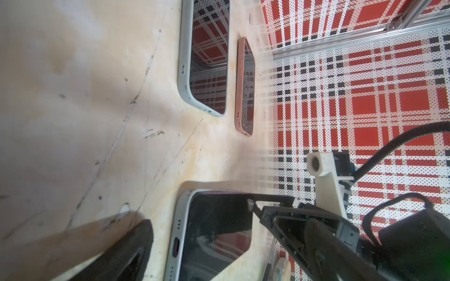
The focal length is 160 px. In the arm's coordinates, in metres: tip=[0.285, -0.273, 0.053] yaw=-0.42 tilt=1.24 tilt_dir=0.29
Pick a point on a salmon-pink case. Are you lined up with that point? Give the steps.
Salmon-pink case: pixel (244, 85)
Going straight down, the gripper lands at: (167, 221)
Gap right in the picture: about 0.130 m
Gap up in the picture: about 0.161 m
Picture right, in the arm's axes = (cos(yaw), sin(yaw)) = (cos(-0.42), sin(-0.42)) = (0.913, -0.408)
Picture up, in the arm's axes = (-sin(yaw), cos(yaw)) = (0.408, 0.913)
Move = gap right * picture right + gap up * picture up = 0.130 * (0.913, -0.408) + 0.161 * (0.408, 0.913) = (0.184, 0.094) m
Target = tip + move = (0.285, -0.273) + (0.184, 0.094) = (0.469, -0.179) m
Distance to move = sqrt(0.184^2 + 0.094^2) = 0.207 m
Lined up (within 0.02 m)? 0.207 >= 0.02, so no
